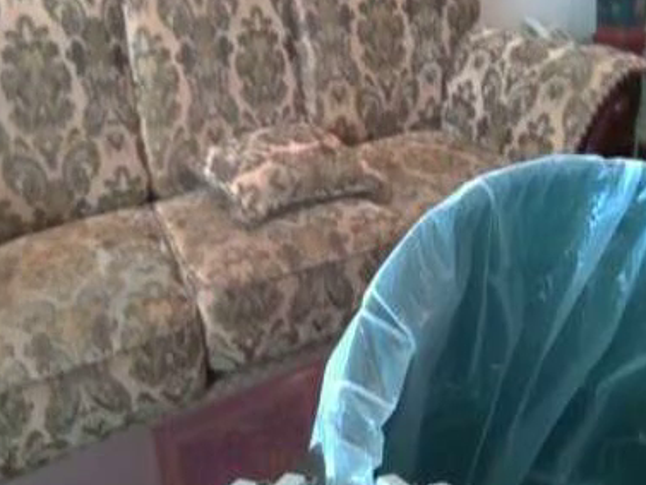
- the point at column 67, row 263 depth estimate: 137 cm
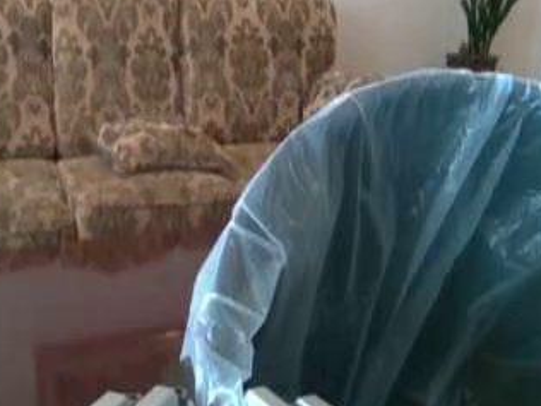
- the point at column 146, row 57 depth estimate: 224 cm
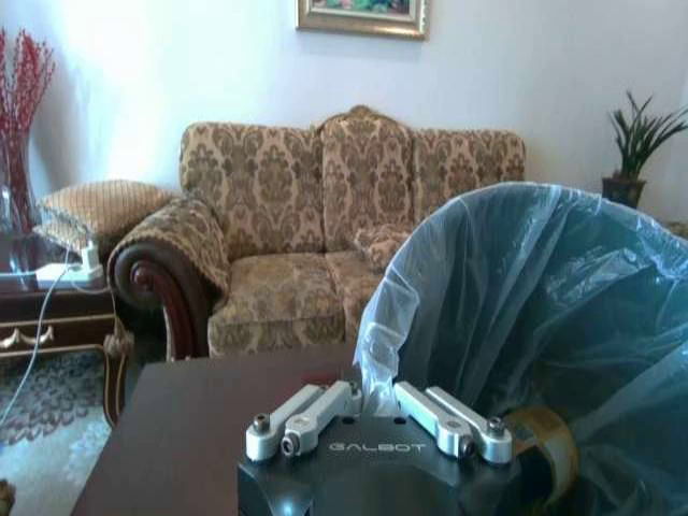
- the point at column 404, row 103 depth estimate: 226 cm
